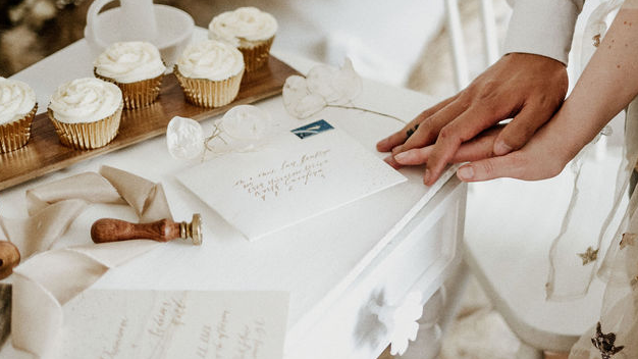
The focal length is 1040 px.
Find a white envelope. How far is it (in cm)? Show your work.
Position in the image: (290, 180)
Endpoints: (193, 192), (396, 170)
Apparent size = √((396 - 193)² + (192 - 170)²) = 204 px
Real size ≈ 16.7 cm
Depth = focal length · real size / apparent size = 1040 · 16.7 / 204 = 85.1 cm
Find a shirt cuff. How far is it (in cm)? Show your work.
Position in the image: (542, 27)
Endpoints: (504, 36), (575, 19)
Apparent size = √((575 - 504)² + (36 - 19)²) = 73 px
Real size ≈ 6.4 cm
Depth = focal length · real size / apparent size = 1040 · 6.4 / 73 = 91.2 cm
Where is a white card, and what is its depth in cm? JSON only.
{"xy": [166, 352], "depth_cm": 68.8}
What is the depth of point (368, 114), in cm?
95.5
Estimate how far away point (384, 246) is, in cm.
80.2
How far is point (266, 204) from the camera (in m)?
0.813
